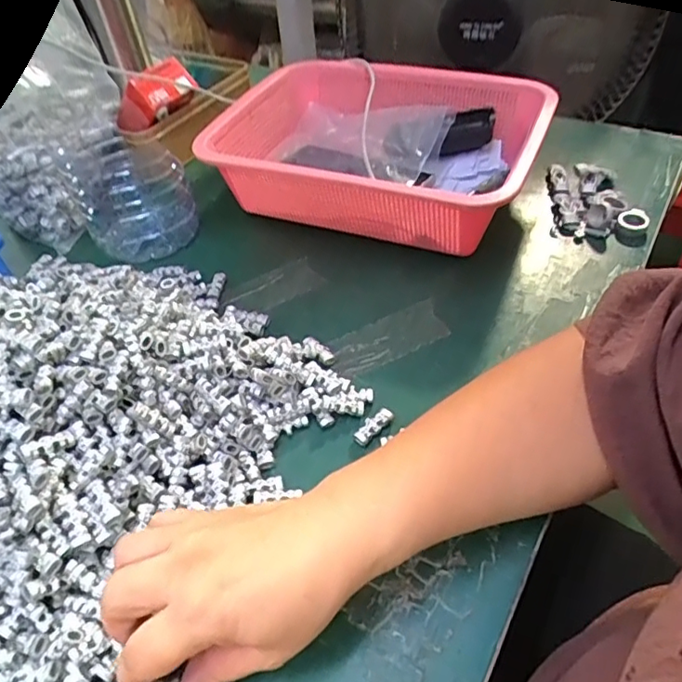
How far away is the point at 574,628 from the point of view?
0.380m

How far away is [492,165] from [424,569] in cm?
38.6

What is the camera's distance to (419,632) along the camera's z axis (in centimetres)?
29.2

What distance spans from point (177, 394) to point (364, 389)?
12.9cm

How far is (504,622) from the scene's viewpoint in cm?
29.2

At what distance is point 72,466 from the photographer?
341mm

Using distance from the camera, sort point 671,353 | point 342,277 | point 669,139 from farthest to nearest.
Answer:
1. point 669,139
2. point 342,277
3. point 671,353

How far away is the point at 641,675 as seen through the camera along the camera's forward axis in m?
0.216

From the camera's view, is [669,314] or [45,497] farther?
[45,497]

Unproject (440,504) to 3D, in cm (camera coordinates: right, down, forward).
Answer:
(5.0, 8.2, 27.8)

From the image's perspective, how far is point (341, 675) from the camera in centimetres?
28.1

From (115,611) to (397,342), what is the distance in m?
0.264

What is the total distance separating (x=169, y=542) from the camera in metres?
0.264

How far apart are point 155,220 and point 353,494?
39.2cm

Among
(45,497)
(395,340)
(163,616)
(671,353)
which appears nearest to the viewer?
(163,616)

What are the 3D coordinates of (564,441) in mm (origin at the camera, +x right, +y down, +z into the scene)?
(117, 53, 288)

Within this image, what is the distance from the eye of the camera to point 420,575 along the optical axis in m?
0.311

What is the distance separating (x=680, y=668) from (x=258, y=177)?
0.444m

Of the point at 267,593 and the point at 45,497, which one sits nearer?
the point at 267,593

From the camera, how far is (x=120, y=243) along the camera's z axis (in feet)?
1.712

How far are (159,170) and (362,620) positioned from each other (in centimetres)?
42.4

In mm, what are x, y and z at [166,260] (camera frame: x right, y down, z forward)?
(-165, -76, 522)

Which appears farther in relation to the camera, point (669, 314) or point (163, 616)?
point (669, 314)
